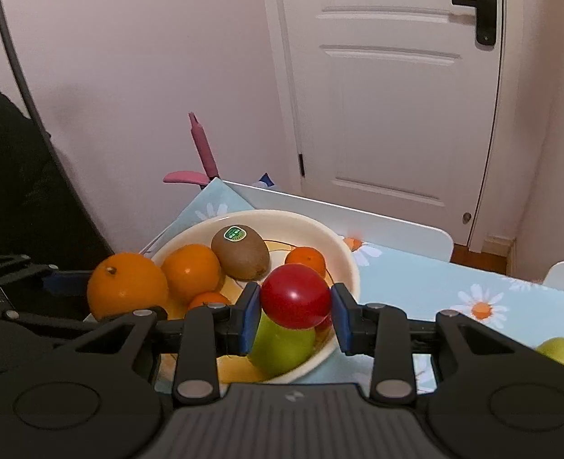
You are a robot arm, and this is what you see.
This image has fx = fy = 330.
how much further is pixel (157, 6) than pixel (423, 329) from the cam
Pixel (157, 6) is 606 mm farther back.

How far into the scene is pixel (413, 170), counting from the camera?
Estimated at 1210 mm.

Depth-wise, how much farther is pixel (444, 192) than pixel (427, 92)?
Just about 205 mm.

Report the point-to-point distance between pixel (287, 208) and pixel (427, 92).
~895 mm

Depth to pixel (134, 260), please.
216 mm from the camera.

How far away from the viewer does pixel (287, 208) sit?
That's 371 mm.

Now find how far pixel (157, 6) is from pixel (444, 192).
About 1164 mm, straight-line.

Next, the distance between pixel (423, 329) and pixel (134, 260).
That's roughly 190 mm.

